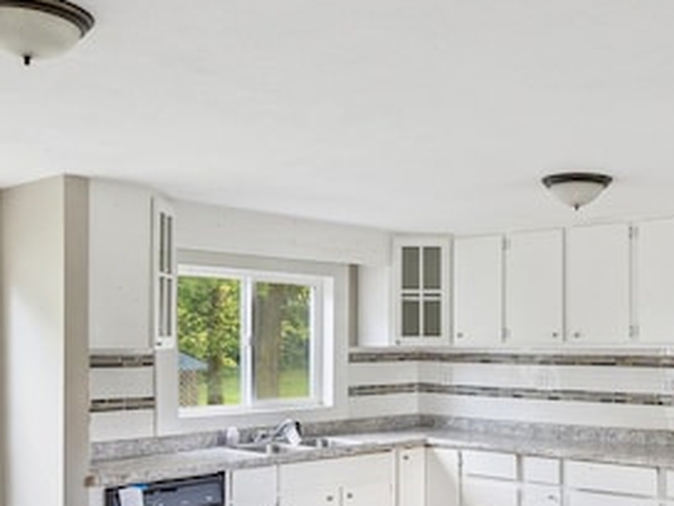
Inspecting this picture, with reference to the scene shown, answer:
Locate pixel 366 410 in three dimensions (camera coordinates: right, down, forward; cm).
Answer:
(21, 111, 618)

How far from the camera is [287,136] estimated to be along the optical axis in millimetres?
3362

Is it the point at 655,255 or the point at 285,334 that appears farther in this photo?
the point at 285,334

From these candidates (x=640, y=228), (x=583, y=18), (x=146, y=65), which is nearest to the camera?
(x=583, y=18)

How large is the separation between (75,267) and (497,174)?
1940 mm

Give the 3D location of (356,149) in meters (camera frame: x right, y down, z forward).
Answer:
(0.09, -0.40, 3.53)

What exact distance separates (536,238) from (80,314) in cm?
278

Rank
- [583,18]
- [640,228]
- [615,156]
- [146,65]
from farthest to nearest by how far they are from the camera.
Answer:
[640,228] → [615,156] → [146,65] → [583,18]

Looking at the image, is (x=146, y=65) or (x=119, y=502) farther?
(x=119, y=502)

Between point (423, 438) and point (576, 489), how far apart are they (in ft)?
3.84

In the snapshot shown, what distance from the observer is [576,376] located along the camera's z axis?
5.65 metres

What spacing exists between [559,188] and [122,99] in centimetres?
183

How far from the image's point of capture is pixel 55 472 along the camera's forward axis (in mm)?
4143

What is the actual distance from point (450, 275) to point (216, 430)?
1860mm

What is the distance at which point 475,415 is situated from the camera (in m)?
6.21

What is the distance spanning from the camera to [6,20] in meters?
2.09

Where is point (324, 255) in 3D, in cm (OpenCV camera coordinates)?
(-6, 2, 570)

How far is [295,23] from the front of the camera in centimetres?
218

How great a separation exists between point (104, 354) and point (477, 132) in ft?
8.36

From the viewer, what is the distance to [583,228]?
5317 millimetres

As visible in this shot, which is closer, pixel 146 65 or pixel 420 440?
pixel 146 65

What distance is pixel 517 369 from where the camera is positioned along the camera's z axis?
236 inches

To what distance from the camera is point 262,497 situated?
477 centimetres
